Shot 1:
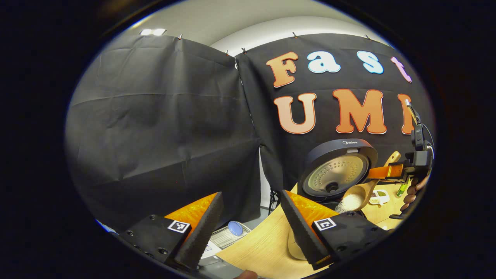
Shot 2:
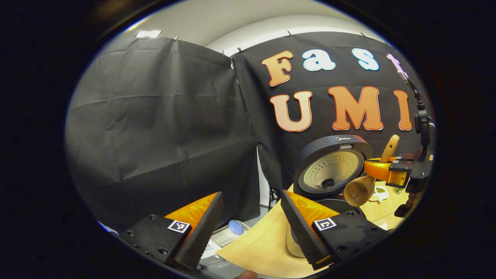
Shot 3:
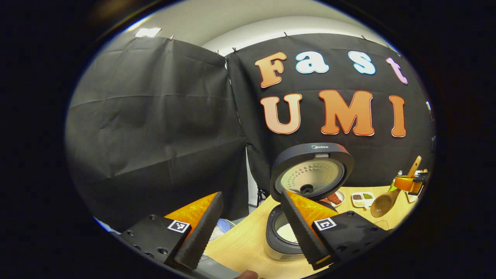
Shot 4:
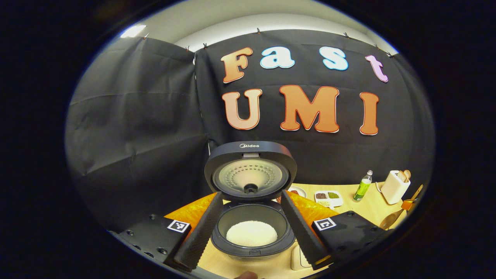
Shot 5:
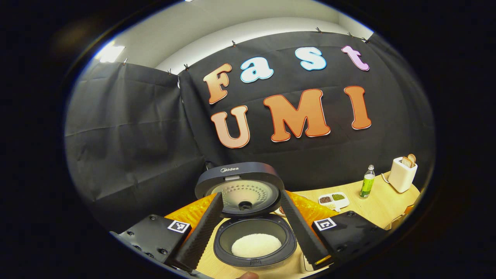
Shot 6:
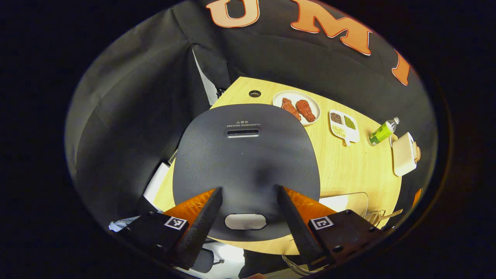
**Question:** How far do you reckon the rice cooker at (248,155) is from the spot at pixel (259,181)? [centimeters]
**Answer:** Around 4.7 cm.

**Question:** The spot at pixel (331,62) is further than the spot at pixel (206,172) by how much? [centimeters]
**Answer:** Around 19.3 cm.

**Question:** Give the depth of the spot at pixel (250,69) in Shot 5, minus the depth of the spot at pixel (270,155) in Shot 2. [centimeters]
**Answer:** -38.8 cm.

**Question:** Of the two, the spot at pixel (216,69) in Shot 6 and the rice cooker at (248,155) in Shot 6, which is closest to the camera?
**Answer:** The rice cooker at (248,155) in Shot 6.

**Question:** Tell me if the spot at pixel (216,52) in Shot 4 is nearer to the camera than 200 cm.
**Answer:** Yes.

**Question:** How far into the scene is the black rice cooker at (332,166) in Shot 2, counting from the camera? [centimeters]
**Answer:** Around 27.9 cm.

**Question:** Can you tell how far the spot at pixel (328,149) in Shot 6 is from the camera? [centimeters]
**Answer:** Around 37.3 cm.

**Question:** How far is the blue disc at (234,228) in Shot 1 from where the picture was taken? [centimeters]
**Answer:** Around 107.3 cm.

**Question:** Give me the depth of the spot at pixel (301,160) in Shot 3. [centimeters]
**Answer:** Around 25.2 cm.

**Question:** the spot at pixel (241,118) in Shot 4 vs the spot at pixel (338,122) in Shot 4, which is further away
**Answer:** The spot at pixel (241,118) in Shot 4.

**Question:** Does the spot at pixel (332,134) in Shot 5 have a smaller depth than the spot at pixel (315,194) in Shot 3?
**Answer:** No.

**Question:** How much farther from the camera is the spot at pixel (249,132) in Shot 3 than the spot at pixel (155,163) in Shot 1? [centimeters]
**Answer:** 68.6 cm.

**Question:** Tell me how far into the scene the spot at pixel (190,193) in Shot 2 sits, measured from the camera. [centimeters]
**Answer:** Around 56.0 cm.

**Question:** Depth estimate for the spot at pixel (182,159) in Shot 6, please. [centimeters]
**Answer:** Around 18.2 cm.

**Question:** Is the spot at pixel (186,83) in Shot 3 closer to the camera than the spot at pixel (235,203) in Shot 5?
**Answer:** No.

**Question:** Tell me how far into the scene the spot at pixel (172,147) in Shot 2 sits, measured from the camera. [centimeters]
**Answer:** Around 51.0 cm.

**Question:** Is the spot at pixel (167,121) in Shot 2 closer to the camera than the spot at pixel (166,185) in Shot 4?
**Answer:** Yes.

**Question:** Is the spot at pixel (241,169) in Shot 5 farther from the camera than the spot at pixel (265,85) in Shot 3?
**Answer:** No.

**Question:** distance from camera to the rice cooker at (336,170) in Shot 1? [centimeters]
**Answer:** Around 26.6 cm.

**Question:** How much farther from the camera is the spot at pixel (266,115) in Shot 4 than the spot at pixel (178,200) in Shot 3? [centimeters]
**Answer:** 23.3 cm.

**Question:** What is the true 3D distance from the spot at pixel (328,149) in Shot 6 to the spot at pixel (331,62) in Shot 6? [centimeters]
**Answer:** Around 46.2 cm.

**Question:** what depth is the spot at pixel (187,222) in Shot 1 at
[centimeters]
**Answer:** Around 7.1 cm.

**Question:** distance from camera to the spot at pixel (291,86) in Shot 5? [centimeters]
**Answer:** Around 65.2 cm.

